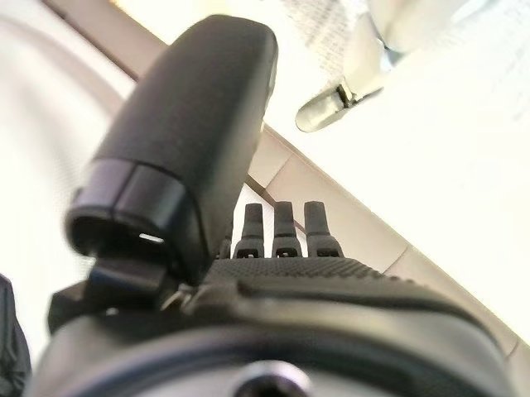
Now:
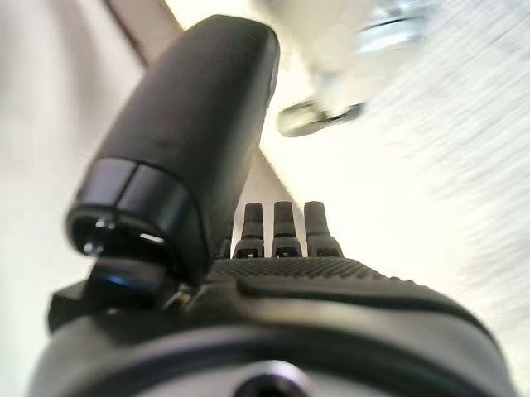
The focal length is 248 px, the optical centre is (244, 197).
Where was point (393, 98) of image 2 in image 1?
[406, 70]
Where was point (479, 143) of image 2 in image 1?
[504, 92]
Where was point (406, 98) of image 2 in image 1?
[418, 67]
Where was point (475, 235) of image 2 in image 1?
[522, 182]
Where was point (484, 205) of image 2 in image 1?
[523, 151]
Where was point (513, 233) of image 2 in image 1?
out of view
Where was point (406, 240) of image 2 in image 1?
[454, 205]
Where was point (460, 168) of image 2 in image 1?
[491, 121]
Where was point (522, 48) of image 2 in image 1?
out of view
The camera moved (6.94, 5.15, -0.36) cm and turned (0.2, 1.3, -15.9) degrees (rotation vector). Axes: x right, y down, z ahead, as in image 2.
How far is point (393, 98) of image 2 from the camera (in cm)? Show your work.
Match in image 1: (406, 70)
Lens distortion: small
With the camera's turn undone = (406, 70) rotated by (-0.2, -1.3, 15.9) degrees = (426, 121)
Disparity in x = 426 - 393 = 33 px
Pixels from centre = 426 - 244 = 182 px
Depth = (focal length * move right - pixels from centre * move ahead) / disparity = (248 * 6.94 - 182 * (-0.36)) / 33 = (1721.12 - (-65.52)) / 33 = 1786.64 / 33 = 54.1 cm
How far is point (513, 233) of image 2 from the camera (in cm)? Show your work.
Match in image 1: out of view, so can't triangulate
Depth by eye ~ 53.9 cm
